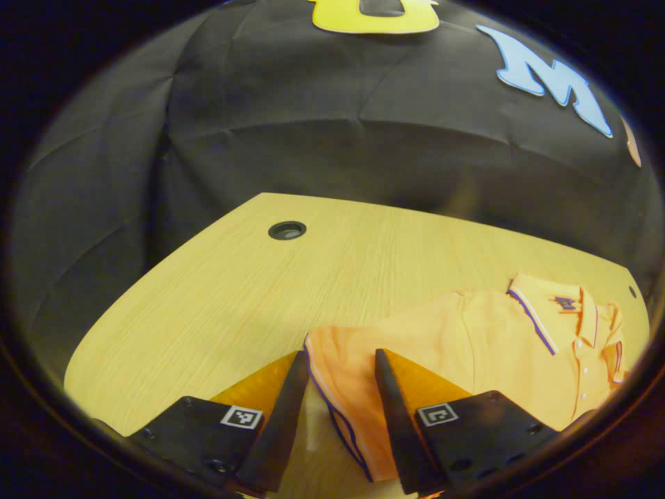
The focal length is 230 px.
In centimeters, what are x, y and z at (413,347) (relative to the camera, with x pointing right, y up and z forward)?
(6.4, -8.8, 15.2)

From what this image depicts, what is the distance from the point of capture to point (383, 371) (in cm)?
10.6

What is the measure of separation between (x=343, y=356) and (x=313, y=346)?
0.92 inches

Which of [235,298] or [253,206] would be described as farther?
[253,206]

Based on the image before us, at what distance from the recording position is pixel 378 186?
0.44m

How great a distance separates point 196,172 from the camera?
0.56 m

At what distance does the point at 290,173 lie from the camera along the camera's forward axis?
0.48m

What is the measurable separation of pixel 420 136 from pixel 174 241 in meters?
0.84

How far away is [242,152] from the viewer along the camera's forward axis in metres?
0.48

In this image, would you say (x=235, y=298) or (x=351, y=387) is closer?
(x=351, y=387)

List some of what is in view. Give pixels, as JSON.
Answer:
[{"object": "dark cable grommet", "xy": [287, 230]}]

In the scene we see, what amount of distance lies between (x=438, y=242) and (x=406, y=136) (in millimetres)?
251

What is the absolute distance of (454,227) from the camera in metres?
0.33

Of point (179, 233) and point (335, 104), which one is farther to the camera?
point (179, 233)

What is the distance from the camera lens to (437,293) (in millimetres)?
201

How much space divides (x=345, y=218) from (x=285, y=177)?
0.24m

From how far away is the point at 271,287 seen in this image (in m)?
0.21

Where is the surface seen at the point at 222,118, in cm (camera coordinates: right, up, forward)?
(-29.8, 40.3, 44.3)
